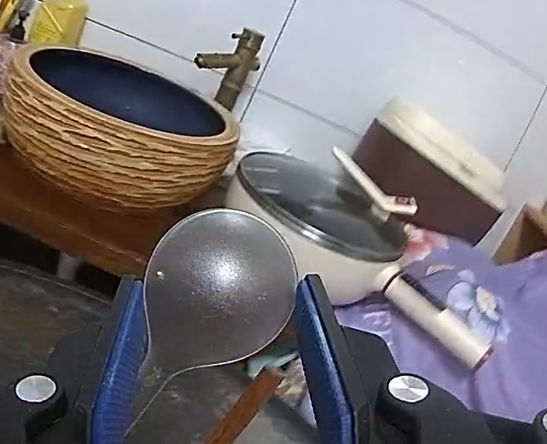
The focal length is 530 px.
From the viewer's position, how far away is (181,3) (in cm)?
96.2

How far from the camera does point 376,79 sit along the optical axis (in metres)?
1.035

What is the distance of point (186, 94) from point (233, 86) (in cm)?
8.9

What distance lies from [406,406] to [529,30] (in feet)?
3.759

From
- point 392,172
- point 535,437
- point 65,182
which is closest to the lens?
point 535,437

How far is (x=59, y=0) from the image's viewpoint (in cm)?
88.0

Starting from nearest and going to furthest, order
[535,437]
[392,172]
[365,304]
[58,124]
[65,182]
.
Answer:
[535,437] < [58,124] < [65,182] < [365,304] < [392,172]

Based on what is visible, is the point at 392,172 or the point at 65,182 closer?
the point at 65,182

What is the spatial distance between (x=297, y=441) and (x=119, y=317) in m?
0.457

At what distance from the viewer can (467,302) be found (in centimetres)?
71.2

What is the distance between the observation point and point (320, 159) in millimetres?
1100

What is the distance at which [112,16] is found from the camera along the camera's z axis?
0.965m

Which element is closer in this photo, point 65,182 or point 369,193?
point 65,182

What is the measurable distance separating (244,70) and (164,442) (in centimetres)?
69.7

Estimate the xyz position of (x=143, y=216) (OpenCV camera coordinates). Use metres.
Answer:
(-0.189, -0.007, 0.753)

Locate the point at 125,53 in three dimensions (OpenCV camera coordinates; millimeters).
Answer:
(-298, -341, 998)

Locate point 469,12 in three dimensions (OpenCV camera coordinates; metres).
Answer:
(0.419, -0.420, 0.979)

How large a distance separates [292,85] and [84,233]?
0.561 metres

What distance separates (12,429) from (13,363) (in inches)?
16.22

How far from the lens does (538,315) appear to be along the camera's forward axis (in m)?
0.849

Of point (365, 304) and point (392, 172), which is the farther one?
point (392, 172)

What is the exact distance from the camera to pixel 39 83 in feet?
2.065

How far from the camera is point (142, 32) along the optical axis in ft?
3.220
